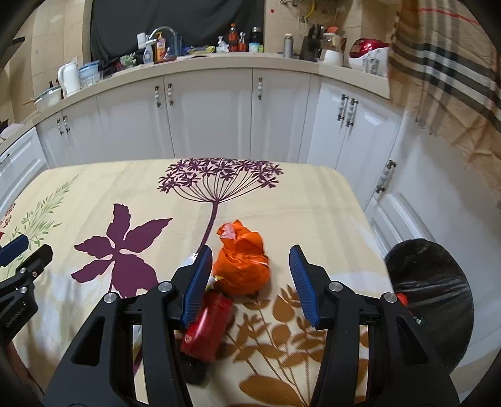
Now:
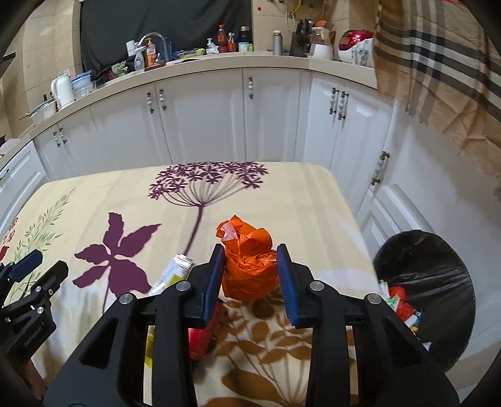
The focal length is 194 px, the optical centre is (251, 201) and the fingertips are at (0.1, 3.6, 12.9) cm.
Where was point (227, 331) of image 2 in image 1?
[247, 335]
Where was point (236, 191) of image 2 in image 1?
[251, 189]
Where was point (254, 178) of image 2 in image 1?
[269, 177]
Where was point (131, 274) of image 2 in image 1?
[138, 271]
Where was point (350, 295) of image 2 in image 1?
[367, 295]
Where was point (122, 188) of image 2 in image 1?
[129, 178]
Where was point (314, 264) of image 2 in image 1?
[330, 265]
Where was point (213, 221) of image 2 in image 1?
[228, 219]
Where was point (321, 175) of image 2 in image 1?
[335, 178]
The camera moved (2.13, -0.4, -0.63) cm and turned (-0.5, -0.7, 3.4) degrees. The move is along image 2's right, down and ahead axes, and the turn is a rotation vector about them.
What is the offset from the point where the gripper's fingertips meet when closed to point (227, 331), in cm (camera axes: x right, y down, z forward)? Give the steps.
Same point in image 1: (247, 335)
Lens distortion: too large to triangulate
Depth by eye ≈ 12.2 cm
Right of the camera ≈ -1.8 cm
Down from the camera ≈ 9.9 cm
From the fingertips = (right, down, depth) − fingertips = (-1.8, 9.9, 12.2) − (0.1, 3.6, 12.9) = (-1.9, 6.3, -0.7) cm
Between the fingers? no
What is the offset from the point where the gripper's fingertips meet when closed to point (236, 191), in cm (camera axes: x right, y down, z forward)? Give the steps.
Same point in image 1: (251, 189)
Lens distortion: small
Corrected for the turn = (251, 189) rotated by (0.5, 0.7, -3.4) degrees = (253, 187)
Disparity in x = 253 − 236 = 17 px
Pixels from centre = 253 − 251 = 2 px
Depth = (focal length × move right − pixels from centre × move ahead) ÷ disparity = (194 × 2.13 − 2 × (-0.63)) ÷ 17 = (413.22 − (-1.26)) ÷ 17 = 414.48 ÷ 17 = 24.4 cm
Right of the camera = (x − centre x) × depth ÷ focal length = (236 − 251) × 24.4 ÷ 194 = -1.9 cm
Down from the camera = (y − centre y) × depth ÷ focal length = (191 − 201) × 24.4 ÷ 194 = -1.3 cm
From the fingertips = (right, down, depth) − fingertips = (-1.9, -1.3, 24.4) − (0.1, 3.6, 12.9) = (-2.0, -4.9, 11.5) cm
Between the fingers? no
